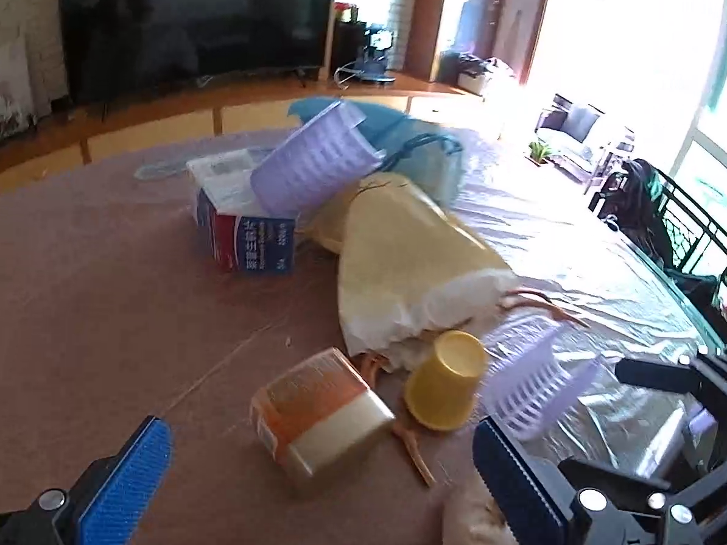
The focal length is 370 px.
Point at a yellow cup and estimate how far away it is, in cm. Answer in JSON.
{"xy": [446, 390], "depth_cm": 14.6}
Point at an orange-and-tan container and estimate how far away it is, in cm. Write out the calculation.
Position in the image: (321, 418)
Edges: (289, 369), (346, 457)
Apparent size = √((346 - 289)² + (457 - 369)²) = 105 px
Actual size ≈ 3.7 cm
Depth = focal length · actual size / apparent size = 370 · 3.7 / 105 = 13.0 cm
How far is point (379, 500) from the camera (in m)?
0.14
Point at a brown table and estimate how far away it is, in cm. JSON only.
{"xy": [38, 314], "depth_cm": 18.3}
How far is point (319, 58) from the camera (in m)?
1.55
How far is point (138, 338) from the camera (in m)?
0.18
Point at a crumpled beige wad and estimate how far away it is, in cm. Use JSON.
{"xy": [476, 539], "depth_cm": 11.4}
